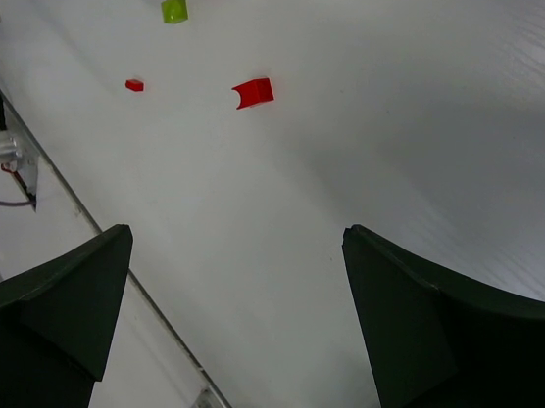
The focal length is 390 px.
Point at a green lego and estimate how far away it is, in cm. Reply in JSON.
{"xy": [173, 7], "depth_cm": 30.1}
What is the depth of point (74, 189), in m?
0.53
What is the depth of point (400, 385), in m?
0.10
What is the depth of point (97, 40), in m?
0.40
